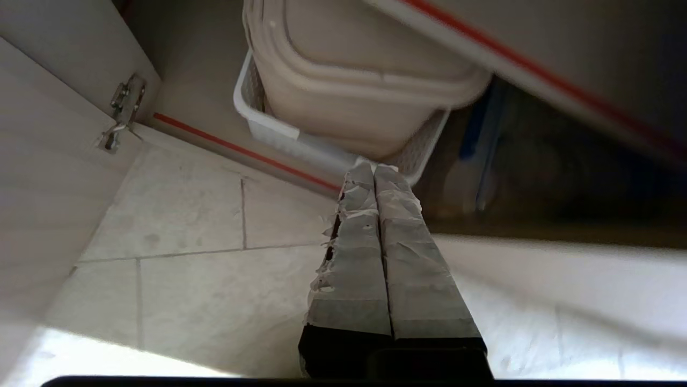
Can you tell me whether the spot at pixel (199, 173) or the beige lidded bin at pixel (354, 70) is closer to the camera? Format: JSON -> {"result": "beige lidded bin at pixel (354, 70)"}
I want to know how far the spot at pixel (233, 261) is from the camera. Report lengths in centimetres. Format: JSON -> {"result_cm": 66.3}
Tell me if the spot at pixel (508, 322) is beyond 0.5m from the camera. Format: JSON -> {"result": true}
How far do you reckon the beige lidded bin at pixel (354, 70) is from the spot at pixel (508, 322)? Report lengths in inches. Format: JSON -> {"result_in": 29.1}
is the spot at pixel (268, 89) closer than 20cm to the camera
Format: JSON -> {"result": false}
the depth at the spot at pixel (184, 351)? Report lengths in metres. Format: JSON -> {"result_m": 0.630}
